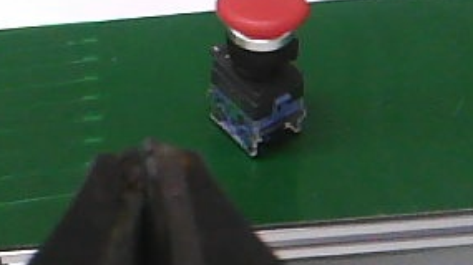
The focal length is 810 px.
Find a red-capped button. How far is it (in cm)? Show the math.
Position in the image: (261, 7)
Opposite edges: (216, 8), (307, 8)
Size in pixels = 307 - 216 = 91 px
Actual size ≈ 3.8 cm
Depth = focal length × actual size / size in pixels = 810 × 3.8 / 91 = 33.8 cm
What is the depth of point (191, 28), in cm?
44.3
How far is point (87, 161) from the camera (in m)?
0.372
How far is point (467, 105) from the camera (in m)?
0.386
